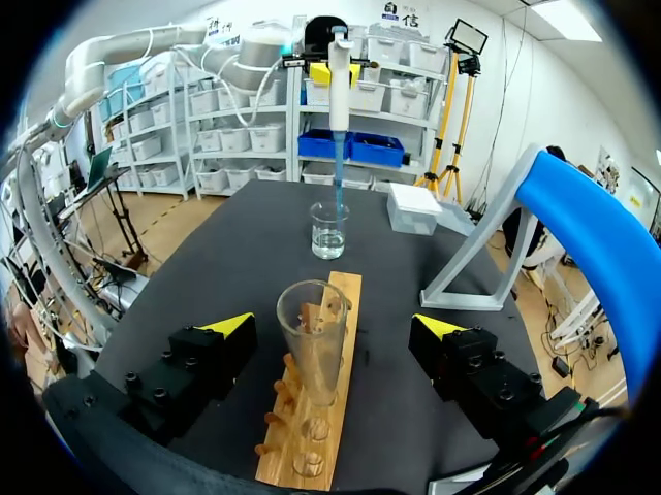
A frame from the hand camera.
depth at pixel (320, 124) ... 2.02 m
closest between pixel (378, 417) and pixel (482, 187) ... pixel (378, 417)
Euclidean pixel (389, 241)–pixel (482, 187) ... 2.38 m
estimated depth of pixel (389, 241) ... 0.44 m
pixel (365, 184) distance to camera ... 1.87 m
straight-line distance pixel (396, 74) to pixel (365, 184) ... 1.06 m
pixel (396, 74) distance to camera ... 1.41 m
